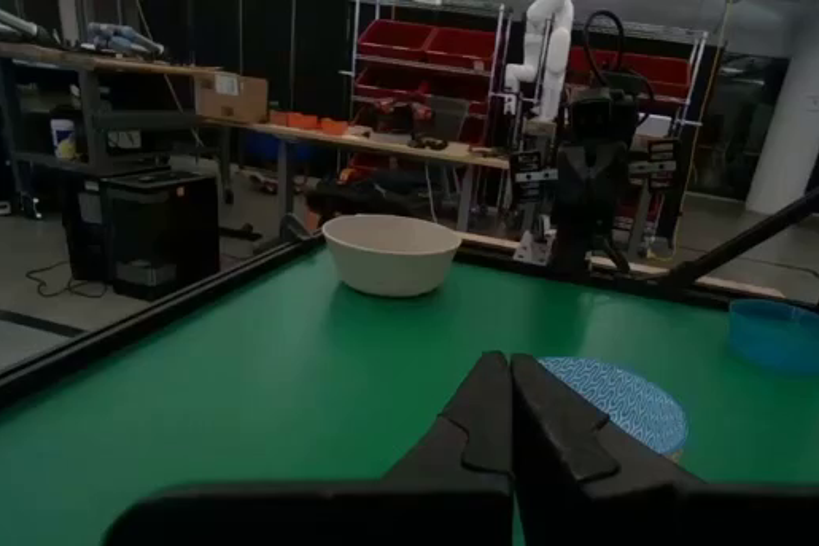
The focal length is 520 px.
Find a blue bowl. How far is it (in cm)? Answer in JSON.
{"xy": [789, 339], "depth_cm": 55.8}
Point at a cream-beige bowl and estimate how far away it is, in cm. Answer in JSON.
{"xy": [407, 268], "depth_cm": 60.3}
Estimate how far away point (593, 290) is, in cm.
74.0
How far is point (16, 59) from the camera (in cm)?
277.3
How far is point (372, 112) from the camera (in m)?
3.281
